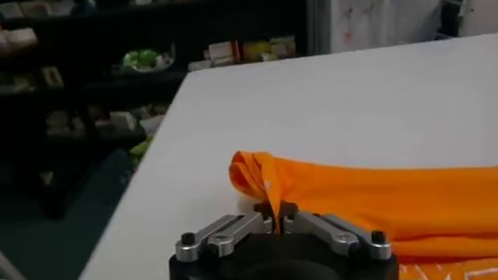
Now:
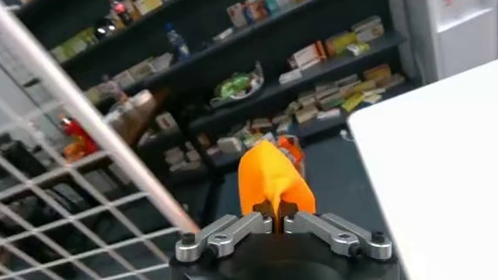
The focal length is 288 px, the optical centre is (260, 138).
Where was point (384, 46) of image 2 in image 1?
hidden
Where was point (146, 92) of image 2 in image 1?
[30, 31]
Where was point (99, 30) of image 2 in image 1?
out of view
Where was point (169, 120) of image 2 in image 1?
[57, 75]
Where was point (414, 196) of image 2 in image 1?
[189, 133]
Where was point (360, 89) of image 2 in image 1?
hidden
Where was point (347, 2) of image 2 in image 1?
[269, 12]
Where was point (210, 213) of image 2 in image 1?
[77, 187]
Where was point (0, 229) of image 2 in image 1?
out of view
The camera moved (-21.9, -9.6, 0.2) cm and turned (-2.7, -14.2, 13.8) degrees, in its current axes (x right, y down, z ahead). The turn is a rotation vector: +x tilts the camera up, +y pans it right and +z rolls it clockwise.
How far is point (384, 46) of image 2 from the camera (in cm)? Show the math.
Match in image 1: hidden, so can't triangulate
Depth ≈ 153.1 cm
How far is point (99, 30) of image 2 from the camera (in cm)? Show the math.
Match in image 1: out of view, so can't triangulate
Depth ≈ 164.4 cm
